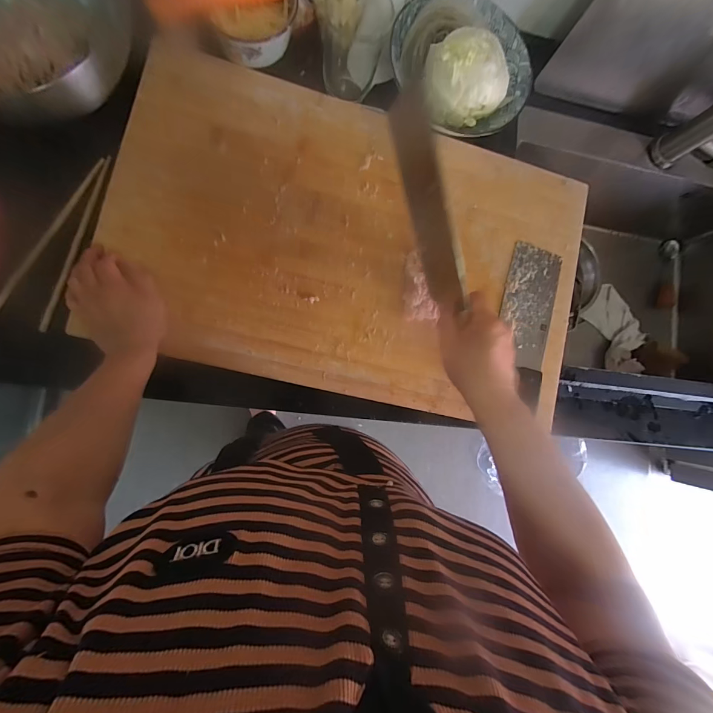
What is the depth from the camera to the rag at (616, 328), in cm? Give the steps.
Edges: (601, 285), (644, 370)
Actual size parallel to the image plane ≈ 20.1 cm
Size in the image = √((644 − 601)² + (370 − 285)²) = 95 px
Focal length ≈ 350 px
Depth = focal length × actual size / size in the image = 350 × 20.1 / 95 = 74.1 cm
